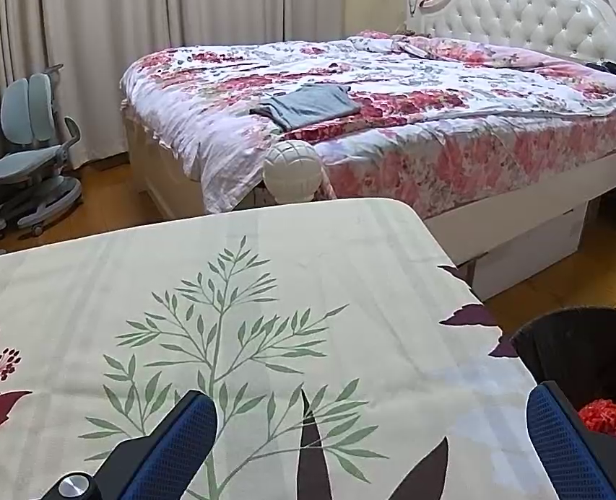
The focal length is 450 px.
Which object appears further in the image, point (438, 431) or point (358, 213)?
point (358, 213)

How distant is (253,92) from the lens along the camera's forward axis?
1.08m

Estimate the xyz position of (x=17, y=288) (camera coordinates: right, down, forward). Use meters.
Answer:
(-0.306, 0.034, 0.391)

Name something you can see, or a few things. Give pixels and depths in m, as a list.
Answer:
- blue-grey chair [29,151]: 2.072 m

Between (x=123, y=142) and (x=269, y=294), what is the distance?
9.068ft

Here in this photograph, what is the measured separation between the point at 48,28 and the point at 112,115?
755mm

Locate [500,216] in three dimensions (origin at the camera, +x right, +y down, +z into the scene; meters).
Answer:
(0.496, -0.093, 1.071)

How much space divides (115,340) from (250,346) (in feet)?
0.36

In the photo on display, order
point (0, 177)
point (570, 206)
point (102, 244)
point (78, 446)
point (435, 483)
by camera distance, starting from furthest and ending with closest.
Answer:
point (0, 177) → point (570, 206) → point (102, 244) → point (78, 446) → point (435, 483)

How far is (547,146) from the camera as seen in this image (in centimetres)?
105.3

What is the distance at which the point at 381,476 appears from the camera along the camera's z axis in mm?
206

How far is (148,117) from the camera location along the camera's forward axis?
1.27 meters

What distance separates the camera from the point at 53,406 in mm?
256

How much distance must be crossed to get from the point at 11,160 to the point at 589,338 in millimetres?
2558

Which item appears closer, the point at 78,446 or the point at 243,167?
the point at 78,446

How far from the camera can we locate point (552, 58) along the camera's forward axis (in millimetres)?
1539

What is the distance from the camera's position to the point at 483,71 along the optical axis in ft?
4.89

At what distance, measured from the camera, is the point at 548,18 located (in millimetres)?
1893
